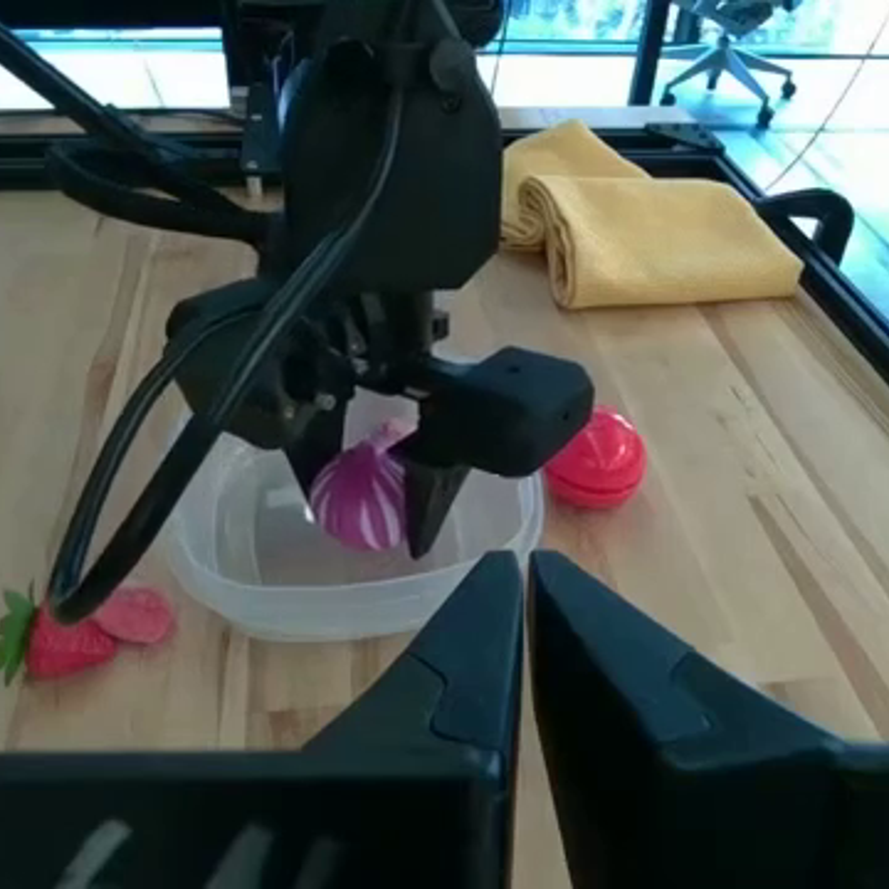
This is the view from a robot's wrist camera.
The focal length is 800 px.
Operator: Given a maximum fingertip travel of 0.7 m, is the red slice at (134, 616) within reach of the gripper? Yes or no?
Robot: Yes
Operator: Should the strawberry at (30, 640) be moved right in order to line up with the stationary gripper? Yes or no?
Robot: Yes
